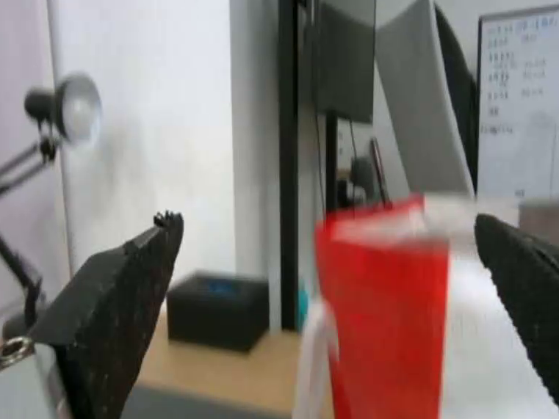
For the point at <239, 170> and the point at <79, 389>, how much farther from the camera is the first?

806 millimeters

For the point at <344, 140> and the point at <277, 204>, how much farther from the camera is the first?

1563 millimeters

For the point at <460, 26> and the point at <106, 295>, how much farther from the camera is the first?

2276 millimeters

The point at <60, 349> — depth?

75 millimeters

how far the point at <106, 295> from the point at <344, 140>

2630 millimeters

